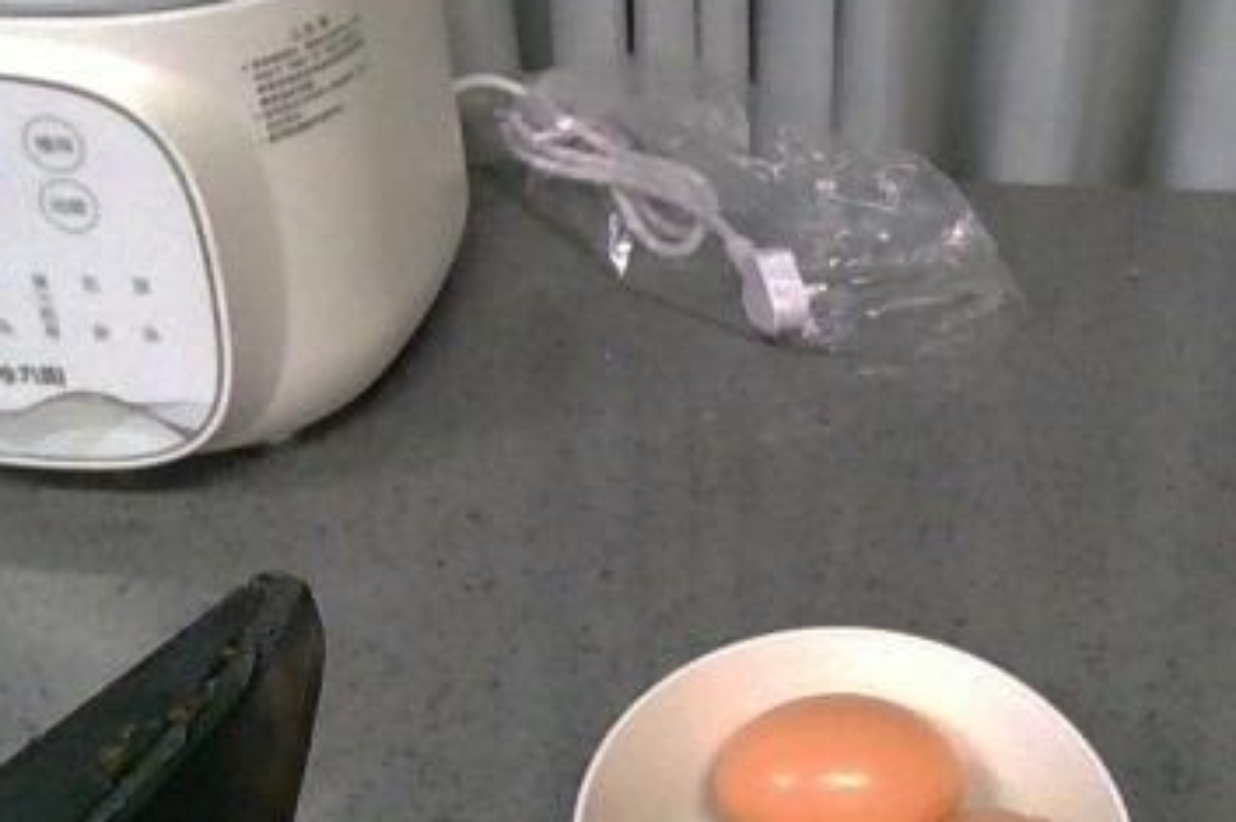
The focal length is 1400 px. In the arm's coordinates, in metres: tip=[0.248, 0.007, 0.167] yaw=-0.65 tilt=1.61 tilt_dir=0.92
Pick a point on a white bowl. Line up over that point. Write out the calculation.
White bowl: pixel (1045, 757)
Where the gripper would land: below the picture
Gap right in the picture ≈ 0.057 m
Gap up in the picture ≈ 0.154 m
Picture right, in the arm's axes = (cos(yaw), sin(yaw)) = (cos(-0.65), sin(-0.65)) = (0.796, -0.605)
Picture up, in the arm's axes = (-sin(yaw), cos(yaw)) = (0.605, 0.796)
Move = gap right * picture right + gap up * picture up = 0.057 * (0.796, -0.605) + 0.154 * (0.605, 0.796) = (0.139, 0.088) m
Target = tip + move = (0.248, 0.007) + (0.139, 0.088) = (0.387, 0.095) m
Length of the move = sqrt(0.139^2 + 0.088^2) = 0.165 m
Lined up before moving (within 0.02 m)? 0.165 >= 0.02, so no
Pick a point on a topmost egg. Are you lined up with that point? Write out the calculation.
Topmost egg: pixel (835, 781)
Where the gripper would land: below the picture
Gap right in the picture ≈ 0.008 m
Gap up in the picture ≈ 0.145 m
Picture right, in the arm's axes = (cos(yaw), sin(yaw)) = (cos(-0.65), sin(-0.65)) = (0.796, -0.605)
Picture up, in the arm's axes = (-sin(yaw), cos(yaw)) = (0.605, 0.796)
Move = gap right * picture right + gap up * picture up = 0.008 * (0.796, -0.605) + 0.145 * (0.605, 0.796) = (0.094, 0.111) m
Target = tip + move = (0.248, 0.007) + (0.094, 0.111) = (0.342, 0.118) m
Length of the move = sqrt(0.094^2 + 0.111^2) = 0.145 m
Lined up (within 0.02 m)? 0.145 >= 0.02, so no
